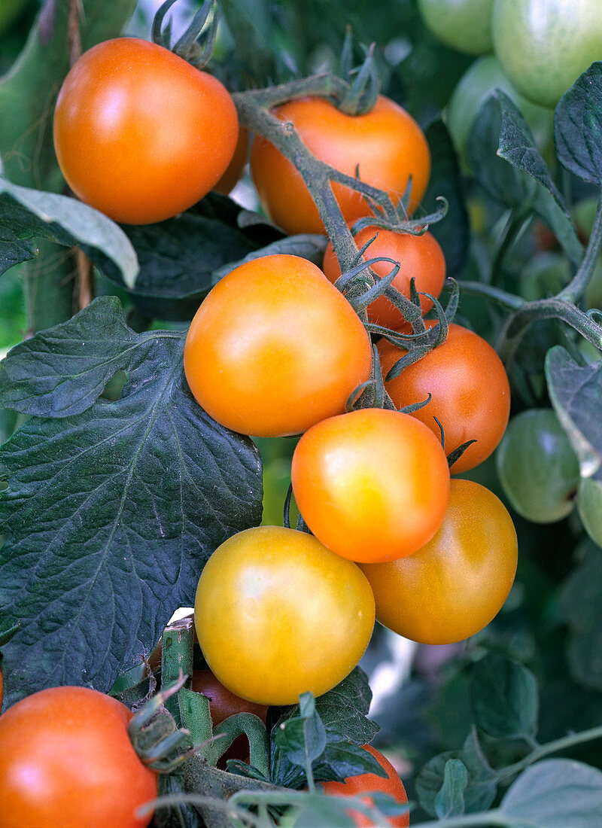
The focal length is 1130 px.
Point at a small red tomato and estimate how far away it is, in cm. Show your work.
Pixel: (454, 392)
Edges: (385, 339), (497, 442)
Size in pixels = √((497 − 385)² + (442 − 339)²) = 152 px
Actual size ≈ 5.1 cm
Depth = focal length × actual size / size in pixels = 1130 × 5.1 / 152 = 37.9 cm
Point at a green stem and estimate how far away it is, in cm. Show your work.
Pixel: (176, 659)
Edges: (177, 726), (180, 619)
Size in pixels = √((180 − 177)² + (726 − 619)²) = 107 px
Actual size ≈ 3.6 cm
Depth = focal length × actual size / size in pixels = 1130 × 3.6 / 107 = 38.0 cm
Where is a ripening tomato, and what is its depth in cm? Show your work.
Pixel: (275, 348)
Edges: (192, 392), (351, 308)
Size in pixels = √((351 − 192)² + (392 − 308)²) = 180 px
Actual size ≈ 5.5 cm
Depth = focal length × actual size / size in pixels = 1130 × 5.5 / 180 = 34.5 cm
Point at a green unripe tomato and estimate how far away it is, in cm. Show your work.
Pixel: (477, 97)
Edges: (452, 93), (551, 120)
Size in pixels = √((551 − 452)² + (120 − 93)²) = 103 px
Actual size ≈ 5.0 cm
Depth = focal length × actual size / size in pixels = 1130 × 5.0 / 103 = 54.9 cm
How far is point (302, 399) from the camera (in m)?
0.35
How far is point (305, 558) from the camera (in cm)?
35.2
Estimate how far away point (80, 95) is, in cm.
39.3
